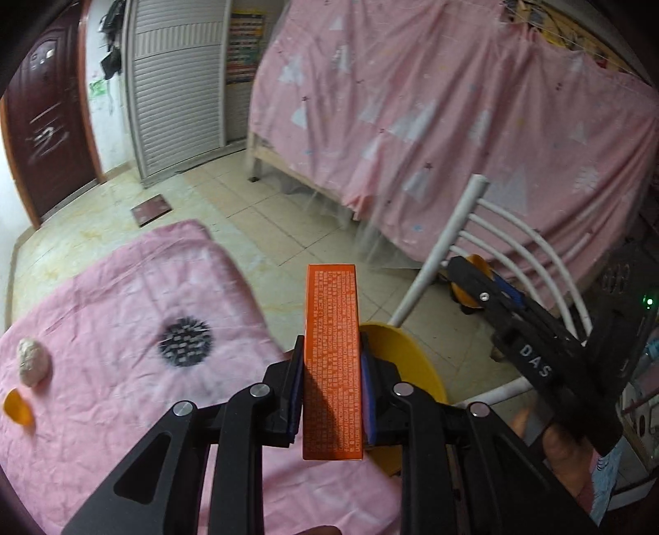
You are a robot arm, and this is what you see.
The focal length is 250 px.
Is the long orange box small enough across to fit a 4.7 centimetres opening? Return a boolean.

True

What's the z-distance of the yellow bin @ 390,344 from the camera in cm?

Roughly 39.5 centimetres.

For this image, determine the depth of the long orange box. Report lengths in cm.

Estimated at 9.9 centimetres.

